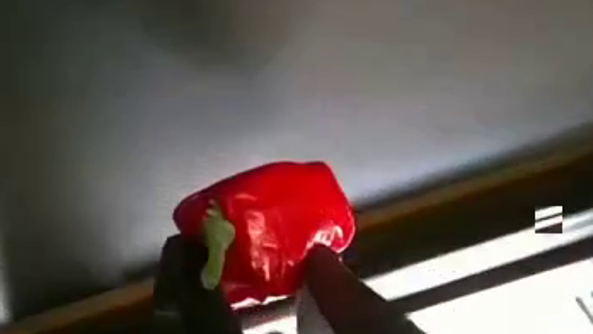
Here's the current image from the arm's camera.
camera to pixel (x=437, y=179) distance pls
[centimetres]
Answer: 16.3
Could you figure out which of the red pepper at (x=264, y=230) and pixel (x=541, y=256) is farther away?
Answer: pixel (x=541, y=256)
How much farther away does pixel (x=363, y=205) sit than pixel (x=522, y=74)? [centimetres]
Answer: 2.7
